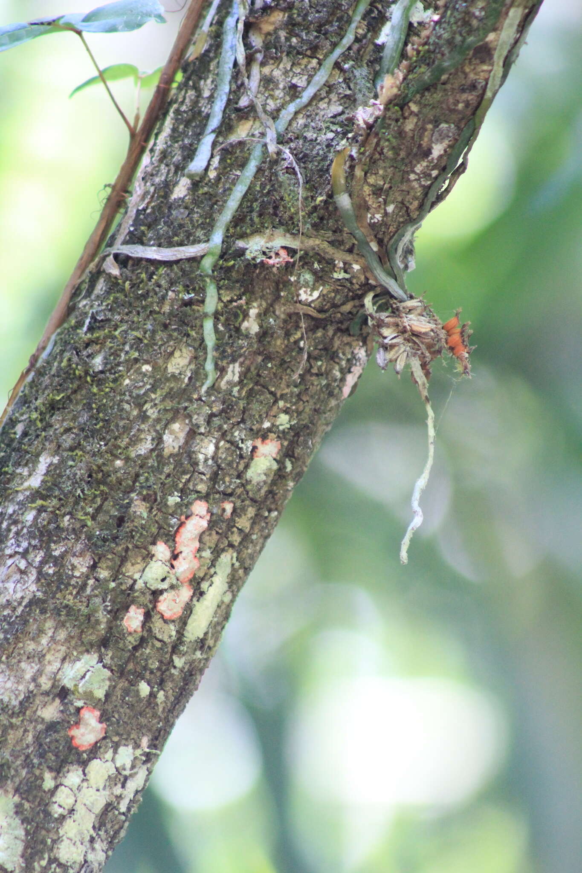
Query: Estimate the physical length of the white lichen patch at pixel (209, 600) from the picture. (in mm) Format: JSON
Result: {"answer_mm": 28}
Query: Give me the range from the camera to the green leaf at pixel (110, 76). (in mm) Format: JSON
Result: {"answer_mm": 300}
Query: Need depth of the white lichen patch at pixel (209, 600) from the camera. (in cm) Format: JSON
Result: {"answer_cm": 22.9}
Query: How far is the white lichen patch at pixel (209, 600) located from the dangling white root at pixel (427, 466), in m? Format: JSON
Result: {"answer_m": 0.073}
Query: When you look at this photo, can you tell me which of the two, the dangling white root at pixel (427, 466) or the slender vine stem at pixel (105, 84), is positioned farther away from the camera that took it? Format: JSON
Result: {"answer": "slender vine stem"}
